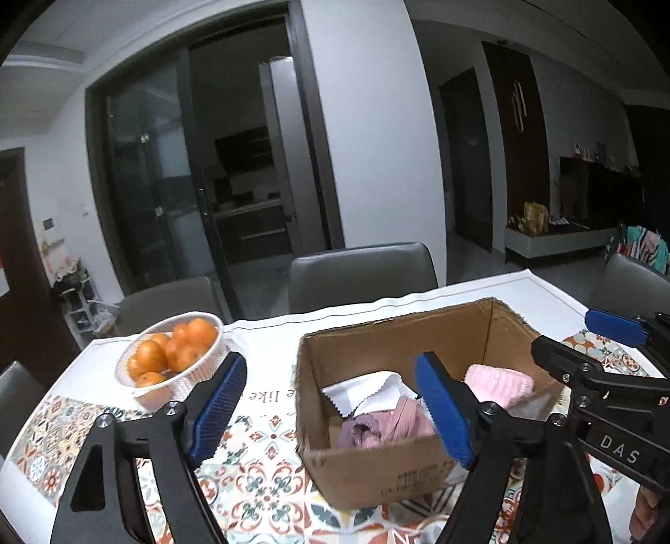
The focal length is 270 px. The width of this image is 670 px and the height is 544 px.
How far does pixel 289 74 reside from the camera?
1205 mm

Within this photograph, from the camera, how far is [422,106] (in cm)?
116.0

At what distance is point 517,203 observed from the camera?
6.902 feet

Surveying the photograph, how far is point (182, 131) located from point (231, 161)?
200.3 cm

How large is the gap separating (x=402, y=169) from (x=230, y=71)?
95.57 inches

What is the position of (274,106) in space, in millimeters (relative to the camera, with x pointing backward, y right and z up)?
(-1336, -356, 1002)

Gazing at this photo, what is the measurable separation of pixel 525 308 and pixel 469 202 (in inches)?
114.37

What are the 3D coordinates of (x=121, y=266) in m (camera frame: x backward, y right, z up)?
(-1.407, -1.490, 0.063)

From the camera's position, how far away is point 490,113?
1.94 meters

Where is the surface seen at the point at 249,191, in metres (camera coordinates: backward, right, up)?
(-3.219, -1.100, 1.055)

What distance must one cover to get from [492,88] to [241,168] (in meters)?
3.06

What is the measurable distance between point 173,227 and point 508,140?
285.9 cm

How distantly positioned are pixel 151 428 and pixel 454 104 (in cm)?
361.5

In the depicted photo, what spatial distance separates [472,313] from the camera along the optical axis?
27.9cm

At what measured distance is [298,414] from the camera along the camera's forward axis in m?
0.17

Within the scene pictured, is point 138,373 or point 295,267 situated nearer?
point 138,373

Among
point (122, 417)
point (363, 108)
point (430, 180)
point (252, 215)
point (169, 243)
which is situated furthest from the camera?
point (252, 215)

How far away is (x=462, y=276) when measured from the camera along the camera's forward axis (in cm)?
221.7

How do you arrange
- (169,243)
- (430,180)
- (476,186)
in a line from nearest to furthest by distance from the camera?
(430,180) → (169,243) → (476,186)

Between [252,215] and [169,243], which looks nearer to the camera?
[169,243]

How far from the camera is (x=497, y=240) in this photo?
2455 mm

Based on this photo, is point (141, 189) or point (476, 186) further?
point (476, 186)

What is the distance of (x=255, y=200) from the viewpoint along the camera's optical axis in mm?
3255
